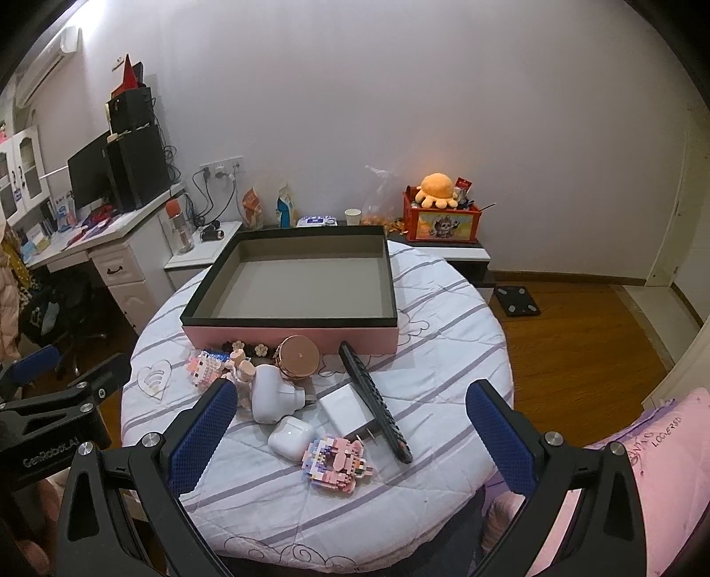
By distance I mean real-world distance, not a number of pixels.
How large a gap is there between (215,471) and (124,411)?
17.6cm

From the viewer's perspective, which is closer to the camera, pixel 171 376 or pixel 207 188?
pixel 171 376

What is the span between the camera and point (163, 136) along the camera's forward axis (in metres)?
0.977

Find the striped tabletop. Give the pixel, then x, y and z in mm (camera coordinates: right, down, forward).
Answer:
[443, 377], at (110, 86, 297)

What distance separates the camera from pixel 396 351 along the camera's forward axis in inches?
13.09

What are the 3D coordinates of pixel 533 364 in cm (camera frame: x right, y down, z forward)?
(89.6, 29.3, 109.7)

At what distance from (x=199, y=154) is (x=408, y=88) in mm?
1046

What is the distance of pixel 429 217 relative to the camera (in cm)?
107.8

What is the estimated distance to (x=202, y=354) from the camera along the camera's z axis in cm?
30.9

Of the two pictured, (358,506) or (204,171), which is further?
(204,171)

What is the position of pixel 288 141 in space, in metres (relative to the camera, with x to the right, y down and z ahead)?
(-0.280, -0.745, 1.073)

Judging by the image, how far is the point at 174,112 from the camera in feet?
2.964

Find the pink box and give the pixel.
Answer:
[286,331]

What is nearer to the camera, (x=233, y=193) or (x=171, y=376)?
(x=171, y=376)

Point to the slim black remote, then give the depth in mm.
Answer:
(375, 397), 251 mm

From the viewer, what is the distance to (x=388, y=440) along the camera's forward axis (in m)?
0.225

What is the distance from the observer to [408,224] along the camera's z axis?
1.171m

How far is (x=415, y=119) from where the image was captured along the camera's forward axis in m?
0.996

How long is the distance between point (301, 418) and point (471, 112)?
1360 millimetres

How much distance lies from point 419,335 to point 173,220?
3.854 feet
